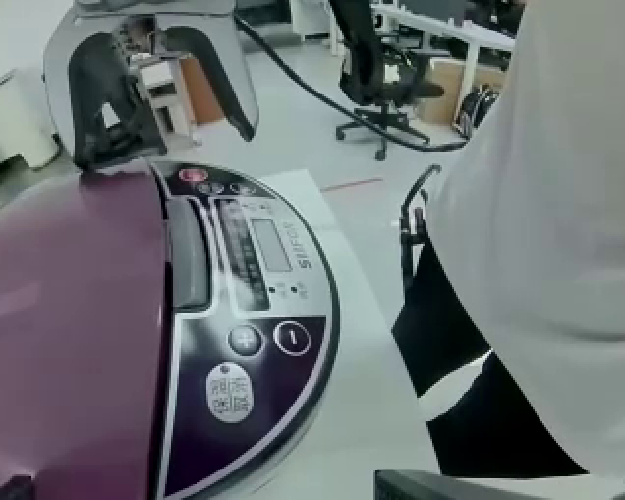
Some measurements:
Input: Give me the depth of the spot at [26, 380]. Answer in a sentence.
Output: The spot at [26, 380] lies at roughly 67mm from the camera.
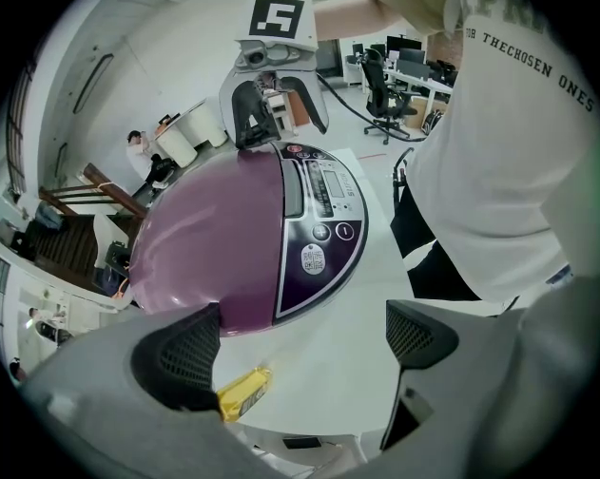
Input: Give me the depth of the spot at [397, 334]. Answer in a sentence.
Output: The spot at [397, 334] lies at roughly 73mm from the camera.
